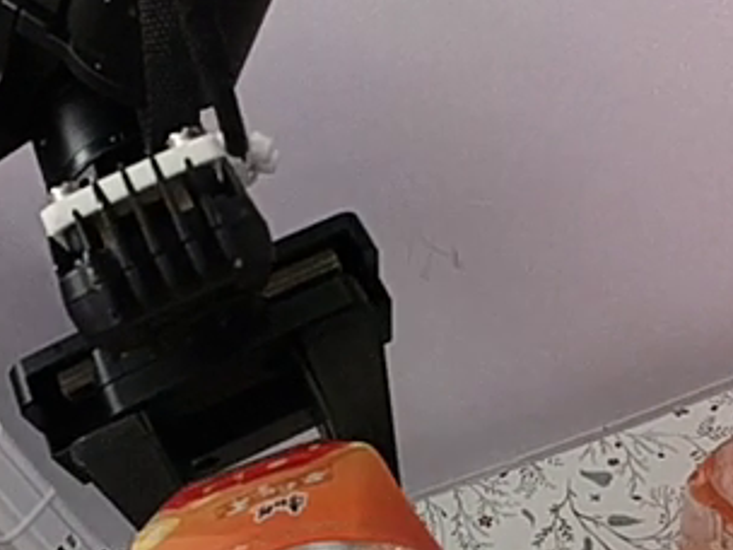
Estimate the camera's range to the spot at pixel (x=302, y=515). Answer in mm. Approximately 133 millimeters
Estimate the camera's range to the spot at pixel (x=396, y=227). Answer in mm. Approximately 686 millimeters
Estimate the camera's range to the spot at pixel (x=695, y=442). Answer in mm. Approximately 735 millimeters
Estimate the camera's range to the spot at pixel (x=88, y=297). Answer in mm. Approximately 124 millimeters
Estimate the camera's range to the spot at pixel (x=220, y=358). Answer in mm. Approximately 192 millimeters
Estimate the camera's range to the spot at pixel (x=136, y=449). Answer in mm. Approximately 184 millimeters
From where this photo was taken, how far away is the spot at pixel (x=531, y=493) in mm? Approximately 725 millimeters
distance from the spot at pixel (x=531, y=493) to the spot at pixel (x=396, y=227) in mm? Approximately 272 millimeters
